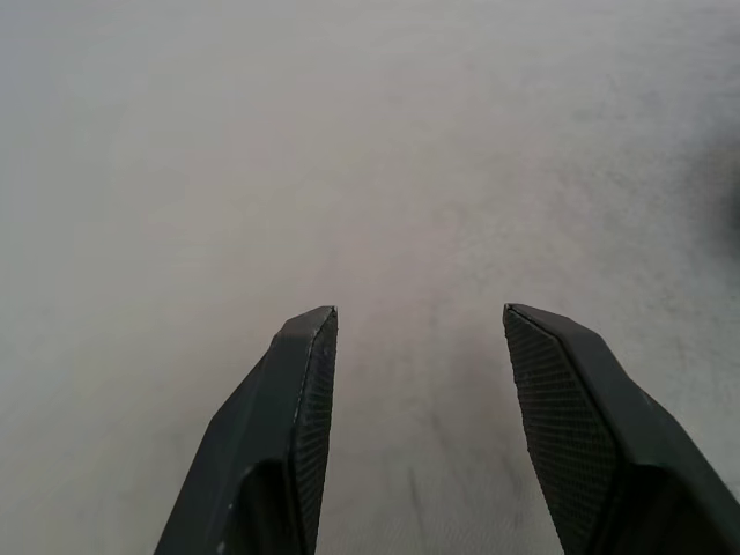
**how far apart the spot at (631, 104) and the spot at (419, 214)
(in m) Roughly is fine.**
0.08 meters

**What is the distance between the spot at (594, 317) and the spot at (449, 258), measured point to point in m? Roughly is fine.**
It comes to 0.04 meters.

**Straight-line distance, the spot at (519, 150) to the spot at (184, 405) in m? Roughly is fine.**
Roughly 0.12 meters.

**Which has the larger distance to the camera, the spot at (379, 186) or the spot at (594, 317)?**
The spot at (379, 186), by depth.

